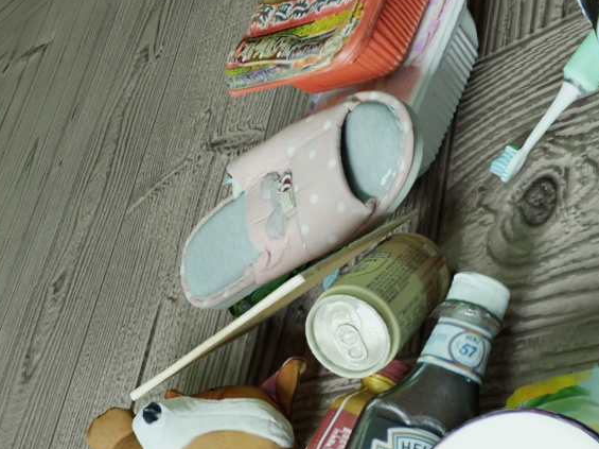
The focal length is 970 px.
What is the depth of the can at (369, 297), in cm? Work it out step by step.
Edge pixels: (319, 362), (436, 245)
Real span ≈ 10.6 cm
Span in the image = √((436 - 319)² + (362 - 245)²) = 165 px
Distance = focal length · real span / span in the image = 970 · 10.6 / 165 = 62.3 cm
